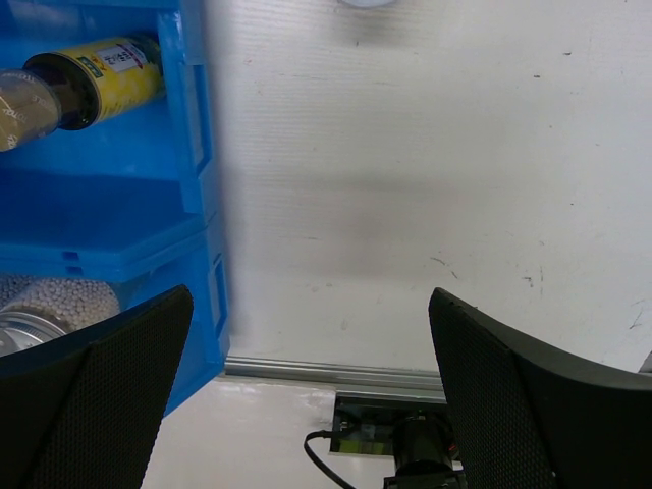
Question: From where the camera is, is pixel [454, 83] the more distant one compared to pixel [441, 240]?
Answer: no

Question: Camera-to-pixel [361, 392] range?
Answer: about 45.9 cm

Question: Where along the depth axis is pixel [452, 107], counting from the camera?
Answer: about 29.0 cm

